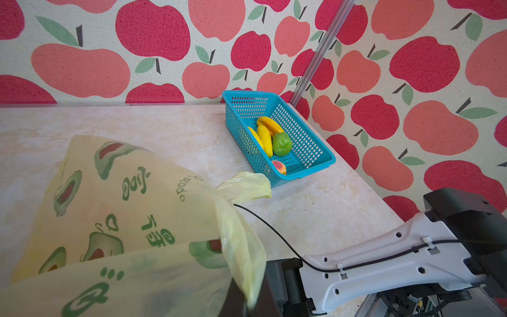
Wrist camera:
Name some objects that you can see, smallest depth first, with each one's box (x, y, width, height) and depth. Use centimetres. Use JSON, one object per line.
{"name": "peach", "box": [31, 44, 99, 54], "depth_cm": 45.0}
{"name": "peach", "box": [188, 0, 58, 42], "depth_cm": 55.2}
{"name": "green bell pepper", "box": [273, 132, 20, 24], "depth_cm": 57.6}
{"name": "peach", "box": [403, 101, 76, 54], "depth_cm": 59.0}
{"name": "yellow banana", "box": [257, 125, 16, 32], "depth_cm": 60.1}
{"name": "blue plastic basket", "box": [222, 90, 114, 97], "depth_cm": 61.1}
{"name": "peach", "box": [371, 0, 63, 40], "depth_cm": 61.8}
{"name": "yellow banana", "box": [257, 116, 27, 22], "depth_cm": 64.3}
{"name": "peach", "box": [182, 62, 48, 37], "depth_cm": 64.5}
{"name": "peach", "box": [274, 16, 36, 41], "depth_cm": 72.0}
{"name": "peach", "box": [362, 146, 52, 46], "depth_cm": 72.9}
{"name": "peach", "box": [336, 50, 45, 43], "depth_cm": 73.4}
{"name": "peach", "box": [257, 72, 31, 23], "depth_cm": 83.8}
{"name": "peach", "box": [312, 95, 33, 36], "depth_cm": 86.7}

